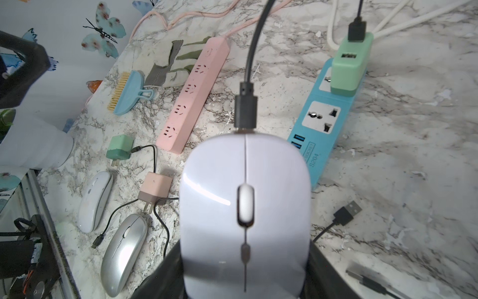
After rotating the photo 90 degrees counterclockwise, is the pink power strip lower or higher than the white mouse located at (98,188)? higher
A box must be placed so both the white mouse and the pink power strip are to its right in the image. Which one should it sit just beside, the white mouse or the pink power strip? the white mouse
